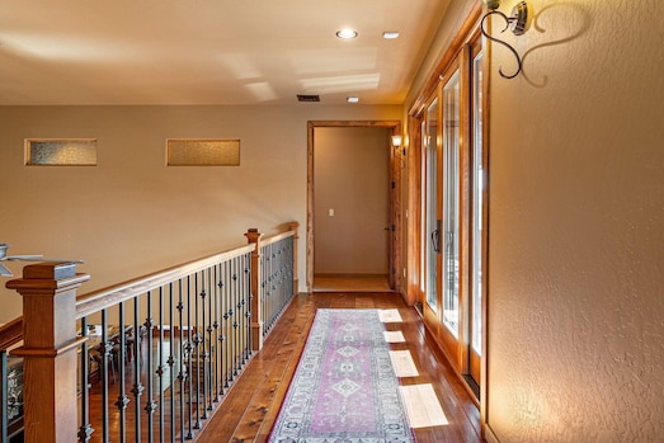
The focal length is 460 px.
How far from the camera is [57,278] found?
4.07ft

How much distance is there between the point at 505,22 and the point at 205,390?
93.2 inches

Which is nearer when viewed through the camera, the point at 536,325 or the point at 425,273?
the point at 536,325

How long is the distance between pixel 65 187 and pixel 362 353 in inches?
199

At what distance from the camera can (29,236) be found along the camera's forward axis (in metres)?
6.43

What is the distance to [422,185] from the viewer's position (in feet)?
15.8

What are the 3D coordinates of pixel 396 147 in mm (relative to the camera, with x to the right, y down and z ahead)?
(904, -1025, 6332)

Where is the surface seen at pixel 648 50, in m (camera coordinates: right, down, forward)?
(0.72, -0.39, 1.02)

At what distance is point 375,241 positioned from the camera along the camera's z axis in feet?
25.8

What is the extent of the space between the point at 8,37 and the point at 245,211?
3.20 metres

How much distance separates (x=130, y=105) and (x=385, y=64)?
12.3 feet

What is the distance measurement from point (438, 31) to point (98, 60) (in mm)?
3230

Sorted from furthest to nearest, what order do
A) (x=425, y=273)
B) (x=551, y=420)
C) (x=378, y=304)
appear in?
(x=378, y=304) > (x=425, y=273) > (x=551, y=420)

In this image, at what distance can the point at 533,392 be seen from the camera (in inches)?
66.1

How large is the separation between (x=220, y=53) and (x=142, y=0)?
1.11 m

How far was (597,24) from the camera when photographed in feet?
4.04

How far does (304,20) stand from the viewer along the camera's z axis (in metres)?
3.45

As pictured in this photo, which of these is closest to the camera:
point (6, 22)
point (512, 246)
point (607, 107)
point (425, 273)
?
point (607, 107)

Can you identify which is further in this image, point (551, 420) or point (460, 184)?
point (460, 184)

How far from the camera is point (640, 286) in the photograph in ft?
3.43

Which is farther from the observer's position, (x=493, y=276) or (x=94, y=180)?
(x=94, y=180)

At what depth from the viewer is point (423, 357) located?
3.52 meters

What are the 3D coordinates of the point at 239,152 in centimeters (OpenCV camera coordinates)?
(-128, -95, 635)
